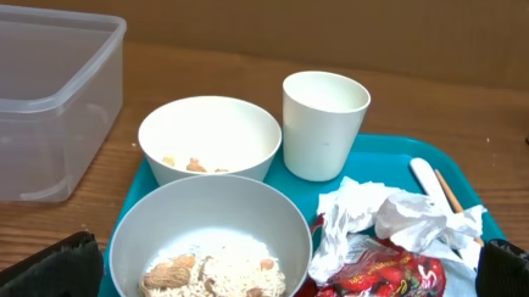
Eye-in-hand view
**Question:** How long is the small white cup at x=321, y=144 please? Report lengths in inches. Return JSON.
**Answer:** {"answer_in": 4.0}

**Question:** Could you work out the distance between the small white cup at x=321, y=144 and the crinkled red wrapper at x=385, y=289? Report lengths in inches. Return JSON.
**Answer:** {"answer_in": 5.6}

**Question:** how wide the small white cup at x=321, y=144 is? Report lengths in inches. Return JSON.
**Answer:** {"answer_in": 2.6}

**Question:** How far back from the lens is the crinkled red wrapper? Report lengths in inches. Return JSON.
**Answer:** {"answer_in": 8.4}

